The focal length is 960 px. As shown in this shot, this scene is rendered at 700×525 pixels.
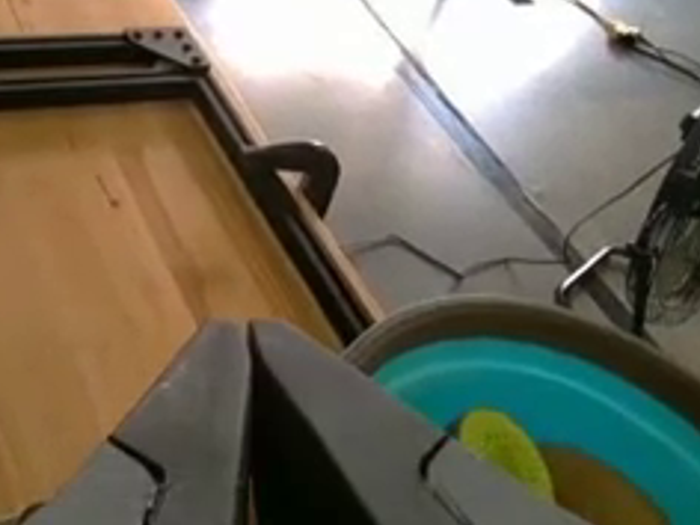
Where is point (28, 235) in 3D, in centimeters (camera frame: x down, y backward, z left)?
(-1.8, -64.0, 22.3)

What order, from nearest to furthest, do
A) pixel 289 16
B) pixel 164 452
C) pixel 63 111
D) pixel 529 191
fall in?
pixel 164 452
pixel 63 111
pixel 529 191
pixel 289 16

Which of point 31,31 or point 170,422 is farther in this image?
point 31,31

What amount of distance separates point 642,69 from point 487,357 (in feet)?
9.770

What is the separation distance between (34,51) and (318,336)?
0.345 meters

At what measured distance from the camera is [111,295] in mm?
629

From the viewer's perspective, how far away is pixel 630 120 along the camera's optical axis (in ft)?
9.600

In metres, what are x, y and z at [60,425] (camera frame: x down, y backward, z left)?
(0.095, -0.546, 0.169)

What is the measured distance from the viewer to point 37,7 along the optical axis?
0.828m

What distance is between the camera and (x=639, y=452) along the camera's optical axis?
42.7 centimetres

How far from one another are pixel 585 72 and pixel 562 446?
279.2 centimetres

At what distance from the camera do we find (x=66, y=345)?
58.7cm

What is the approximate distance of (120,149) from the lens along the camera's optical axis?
737 millimetres

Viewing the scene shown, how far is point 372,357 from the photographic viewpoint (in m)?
0.370

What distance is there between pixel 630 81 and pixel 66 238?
273.3 centimetres

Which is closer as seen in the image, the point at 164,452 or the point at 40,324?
the point at 164,452

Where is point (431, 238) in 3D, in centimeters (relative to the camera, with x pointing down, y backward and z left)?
(-5.8, -223.4, -17.1)

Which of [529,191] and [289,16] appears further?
[289,16]

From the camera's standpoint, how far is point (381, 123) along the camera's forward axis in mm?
2519

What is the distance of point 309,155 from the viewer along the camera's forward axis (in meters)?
0.759

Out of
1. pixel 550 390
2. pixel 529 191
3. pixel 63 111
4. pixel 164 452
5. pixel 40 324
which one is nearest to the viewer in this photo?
pixel 164 452

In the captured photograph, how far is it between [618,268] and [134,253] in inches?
71.81
